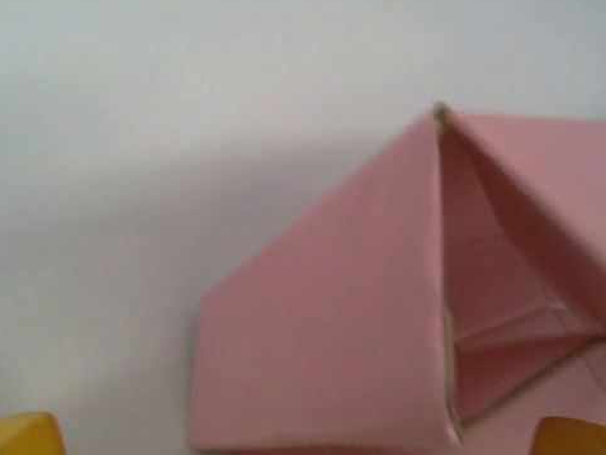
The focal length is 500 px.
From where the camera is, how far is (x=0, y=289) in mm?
134

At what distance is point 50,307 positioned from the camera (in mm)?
137

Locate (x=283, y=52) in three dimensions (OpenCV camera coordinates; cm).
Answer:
(-1.0, -8.6, 24.9)

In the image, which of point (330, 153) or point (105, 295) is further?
point (330, 153)

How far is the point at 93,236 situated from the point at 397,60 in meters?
0.21

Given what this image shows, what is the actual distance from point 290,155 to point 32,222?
102 mm

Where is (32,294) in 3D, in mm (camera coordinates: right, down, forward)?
(-76, 19, 137)

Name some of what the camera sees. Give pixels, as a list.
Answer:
- box (327, 332)

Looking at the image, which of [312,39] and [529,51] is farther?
[529,51]

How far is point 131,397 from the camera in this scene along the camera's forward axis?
0.13 metres

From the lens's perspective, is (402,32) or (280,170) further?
(402,32)

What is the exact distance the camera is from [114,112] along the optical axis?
7.30 inches

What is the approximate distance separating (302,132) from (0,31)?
121mm

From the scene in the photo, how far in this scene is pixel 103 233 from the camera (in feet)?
0.51

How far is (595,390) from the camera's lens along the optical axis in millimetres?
203

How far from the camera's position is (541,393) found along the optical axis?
19.0cm

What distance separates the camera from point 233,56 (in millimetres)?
232

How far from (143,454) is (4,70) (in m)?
0.14
